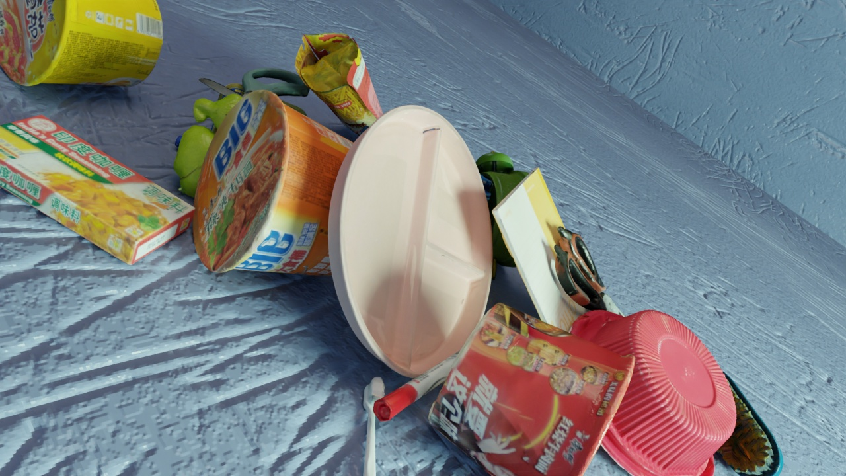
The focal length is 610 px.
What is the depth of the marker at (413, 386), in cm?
48.7
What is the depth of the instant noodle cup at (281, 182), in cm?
51.6
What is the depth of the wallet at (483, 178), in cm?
67.6
